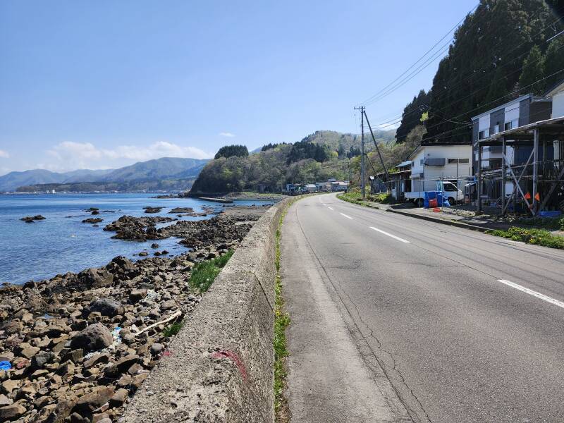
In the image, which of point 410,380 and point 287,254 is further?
point 287,254

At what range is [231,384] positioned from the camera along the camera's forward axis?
2312 mm

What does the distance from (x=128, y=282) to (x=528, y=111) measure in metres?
24.6

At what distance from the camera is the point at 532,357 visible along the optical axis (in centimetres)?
358

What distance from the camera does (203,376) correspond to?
7.67 feet

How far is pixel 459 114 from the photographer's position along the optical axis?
155ft

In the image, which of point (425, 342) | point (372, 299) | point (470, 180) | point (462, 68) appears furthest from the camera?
point (462, 68)

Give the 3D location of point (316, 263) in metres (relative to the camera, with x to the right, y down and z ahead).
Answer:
(0.80, 1.22, 8.67)

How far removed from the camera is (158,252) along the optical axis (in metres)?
20.4

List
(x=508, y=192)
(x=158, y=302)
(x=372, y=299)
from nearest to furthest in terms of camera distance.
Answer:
1. (x=372, y=299)
2. (x=158, y=302)
3. (x=508, y=192)

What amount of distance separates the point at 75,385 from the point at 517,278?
23.7 feet

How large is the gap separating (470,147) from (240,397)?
36.6 m

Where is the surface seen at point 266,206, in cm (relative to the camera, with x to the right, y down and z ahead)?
(-258, -78, 6294)

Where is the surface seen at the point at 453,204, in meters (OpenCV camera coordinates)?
(13.47, -0.58, 28.98)

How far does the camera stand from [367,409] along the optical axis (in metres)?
2.92

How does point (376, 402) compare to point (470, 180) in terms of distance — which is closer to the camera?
point (376, 402)

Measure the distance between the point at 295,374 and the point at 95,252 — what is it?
69.2 feet

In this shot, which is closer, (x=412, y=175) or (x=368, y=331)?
(x=368, y=331)

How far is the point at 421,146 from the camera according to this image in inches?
1341

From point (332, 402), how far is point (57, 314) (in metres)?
9.16

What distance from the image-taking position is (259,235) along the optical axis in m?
9.18

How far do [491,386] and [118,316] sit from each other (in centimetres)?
730

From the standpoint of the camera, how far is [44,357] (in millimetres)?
5996
